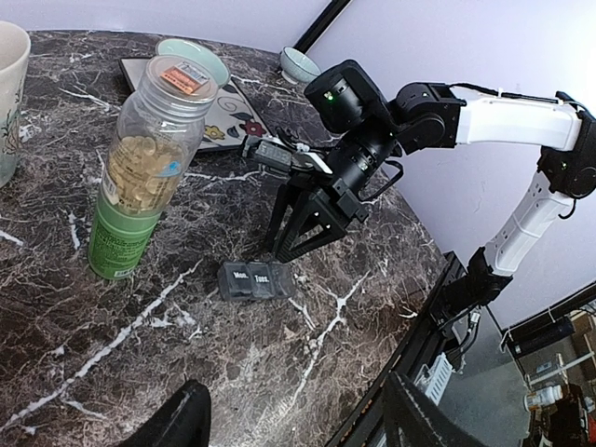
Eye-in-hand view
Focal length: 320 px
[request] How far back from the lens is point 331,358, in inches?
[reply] 14.1 inches
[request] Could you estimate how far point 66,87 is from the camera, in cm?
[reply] 32.6 centimetres
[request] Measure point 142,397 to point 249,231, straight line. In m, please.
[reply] 0.230 metres
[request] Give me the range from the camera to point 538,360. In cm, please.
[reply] 66.6 centimetres
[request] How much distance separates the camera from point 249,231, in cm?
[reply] 39.1 centimetres
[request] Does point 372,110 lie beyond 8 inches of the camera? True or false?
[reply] true
